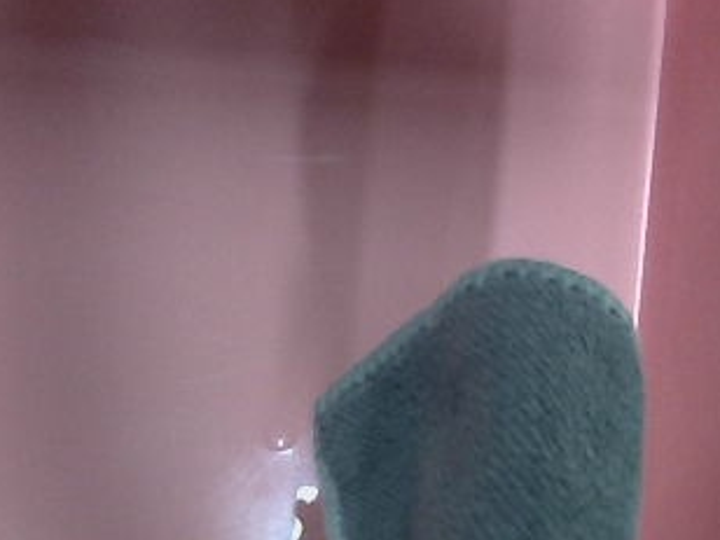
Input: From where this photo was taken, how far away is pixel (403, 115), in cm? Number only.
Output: 32.7
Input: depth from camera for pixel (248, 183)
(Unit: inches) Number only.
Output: 12.8
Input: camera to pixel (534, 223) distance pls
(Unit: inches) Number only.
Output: 13.2
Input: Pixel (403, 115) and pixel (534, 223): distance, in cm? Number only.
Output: 5.2
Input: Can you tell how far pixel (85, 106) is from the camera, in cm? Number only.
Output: 32.0
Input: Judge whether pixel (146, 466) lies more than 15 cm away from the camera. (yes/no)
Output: yes
